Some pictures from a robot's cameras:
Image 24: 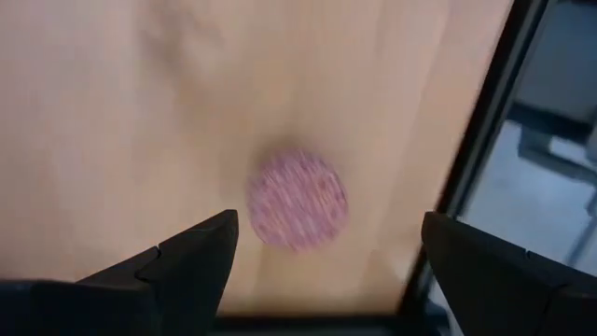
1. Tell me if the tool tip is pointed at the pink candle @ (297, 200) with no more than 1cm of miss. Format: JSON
{"result": false}
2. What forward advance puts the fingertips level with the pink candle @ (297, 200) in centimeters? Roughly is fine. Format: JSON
{"result_cm": 7}
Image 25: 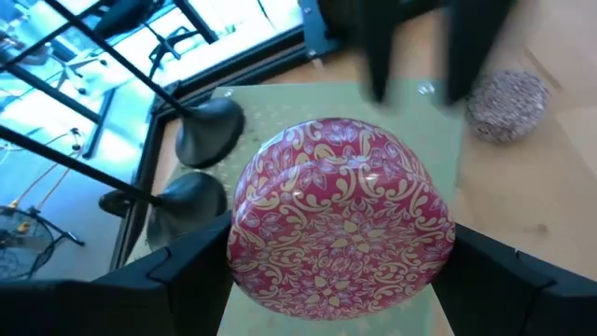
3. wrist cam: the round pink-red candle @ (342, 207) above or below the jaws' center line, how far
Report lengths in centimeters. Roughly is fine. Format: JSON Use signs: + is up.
{"up_cm": 2}
